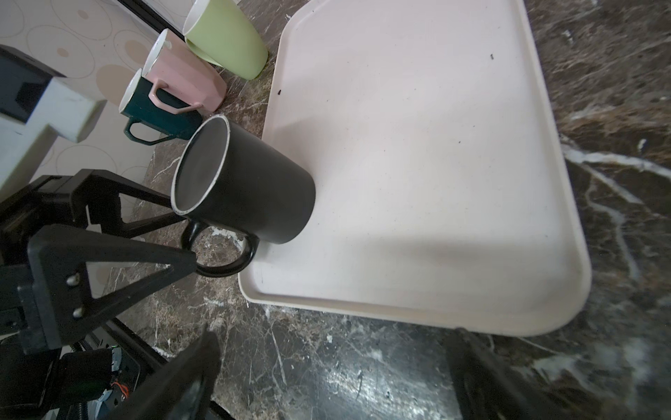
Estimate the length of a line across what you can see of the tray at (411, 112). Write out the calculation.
Actual size ≈ 29.8 cm
Edges: (263, 134), (566, 174)
Apparent size = √((566 - 263)² + (174 - 134)²) = 306 px
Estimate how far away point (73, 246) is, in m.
0.129
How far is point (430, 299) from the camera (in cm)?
15.1
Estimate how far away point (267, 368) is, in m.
0.213
